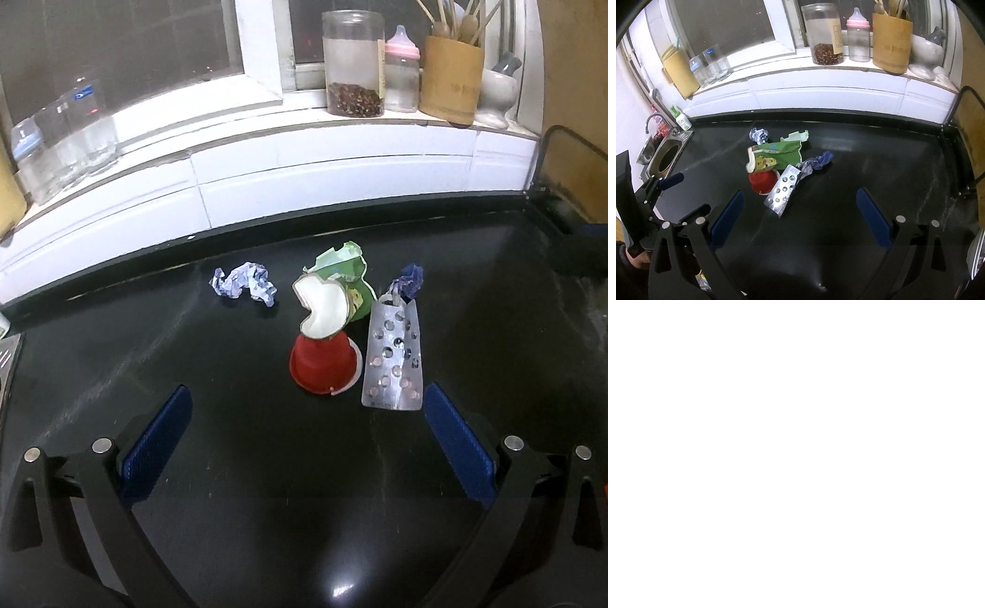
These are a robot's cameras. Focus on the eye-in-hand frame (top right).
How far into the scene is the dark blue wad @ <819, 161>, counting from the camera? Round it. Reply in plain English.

That's 32 cm.

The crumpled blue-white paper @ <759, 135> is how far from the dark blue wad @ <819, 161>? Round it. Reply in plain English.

They're about 19 cm apart.

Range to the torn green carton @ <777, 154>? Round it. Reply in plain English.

Depth: 30 cm.

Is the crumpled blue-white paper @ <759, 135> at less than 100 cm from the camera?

yes

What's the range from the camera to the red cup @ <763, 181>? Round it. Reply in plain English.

I'd say 30 cm.

